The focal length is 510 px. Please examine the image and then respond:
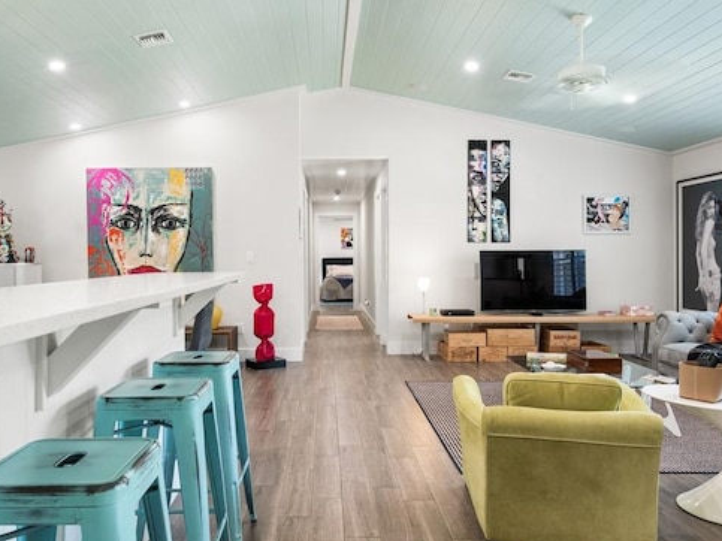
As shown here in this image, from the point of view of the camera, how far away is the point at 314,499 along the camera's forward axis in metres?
2.49

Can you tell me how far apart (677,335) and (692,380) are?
308cm

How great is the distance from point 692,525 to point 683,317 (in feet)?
10.9

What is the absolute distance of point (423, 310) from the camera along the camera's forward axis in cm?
627

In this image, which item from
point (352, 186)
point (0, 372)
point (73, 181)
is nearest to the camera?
point (0, 372)

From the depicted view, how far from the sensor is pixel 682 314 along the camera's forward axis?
518 centimetres

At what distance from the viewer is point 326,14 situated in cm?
411

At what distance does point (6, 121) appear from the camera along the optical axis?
4.76 meters

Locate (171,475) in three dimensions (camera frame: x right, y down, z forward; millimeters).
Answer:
(-804, 866, 2131)

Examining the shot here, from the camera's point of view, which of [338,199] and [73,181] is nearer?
[73,181]

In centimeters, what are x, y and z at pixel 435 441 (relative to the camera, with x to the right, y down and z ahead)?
(47, 109, 333)

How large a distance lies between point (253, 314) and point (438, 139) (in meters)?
3.06

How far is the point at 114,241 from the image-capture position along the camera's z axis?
18.3 ft

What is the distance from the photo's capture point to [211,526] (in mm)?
2221

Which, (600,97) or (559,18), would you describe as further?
(600,97)

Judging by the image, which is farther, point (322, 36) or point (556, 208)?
point (556, 208)

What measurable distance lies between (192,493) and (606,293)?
6178 millimetres

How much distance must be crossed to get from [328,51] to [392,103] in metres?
1.47

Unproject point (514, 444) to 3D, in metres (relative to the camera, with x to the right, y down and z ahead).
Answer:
(0.58, 0.66, 2.01)

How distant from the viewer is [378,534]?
2209mm

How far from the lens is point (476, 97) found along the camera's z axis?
5.72 metres

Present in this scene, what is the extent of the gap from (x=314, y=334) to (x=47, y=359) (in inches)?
253

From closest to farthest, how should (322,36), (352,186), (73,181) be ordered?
(322,36), (73,181), (352,186)
